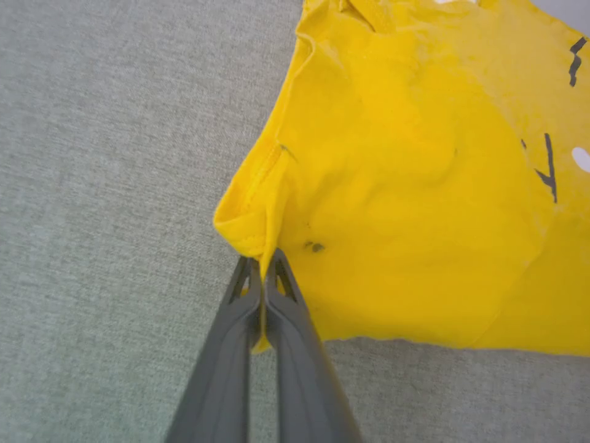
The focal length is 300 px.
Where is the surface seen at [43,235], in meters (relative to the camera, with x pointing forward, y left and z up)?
(0.100, 0.089, -0.005)

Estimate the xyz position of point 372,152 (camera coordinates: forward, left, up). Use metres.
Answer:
(0.129, -0.032, 0.029)

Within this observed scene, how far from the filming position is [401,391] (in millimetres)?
122

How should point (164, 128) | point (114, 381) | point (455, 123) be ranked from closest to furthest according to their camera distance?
point (114, 381) < point (164, 128) < point (455, 123)

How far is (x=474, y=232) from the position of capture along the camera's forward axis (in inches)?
5.19

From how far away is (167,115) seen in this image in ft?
0.400

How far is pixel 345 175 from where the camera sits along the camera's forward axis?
12.2 centimetres

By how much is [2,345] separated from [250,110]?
125mm

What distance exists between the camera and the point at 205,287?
0.109 metres

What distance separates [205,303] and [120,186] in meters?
0.055

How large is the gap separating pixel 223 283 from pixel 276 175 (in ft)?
0.144

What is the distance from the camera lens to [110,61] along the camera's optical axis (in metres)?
0.123

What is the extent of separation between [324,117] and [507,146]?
94mm

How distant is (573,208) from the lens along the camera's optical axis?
16.2 cm

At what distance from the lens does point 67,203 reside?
10.4 cm

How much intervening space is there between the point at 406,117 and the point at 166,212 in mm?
112

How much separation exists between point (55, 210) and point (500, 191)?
185 mm

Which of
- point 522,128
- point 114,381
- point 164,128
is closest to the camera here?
point 114,381

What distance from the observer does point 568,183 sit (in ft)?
0.565

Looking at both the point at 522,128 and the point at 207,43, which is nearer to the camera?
the point at 207,43

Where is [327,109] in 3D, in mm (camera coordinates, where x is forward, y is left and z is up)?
(129, -14, 48)

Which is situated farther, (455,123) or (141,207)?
(455,123)
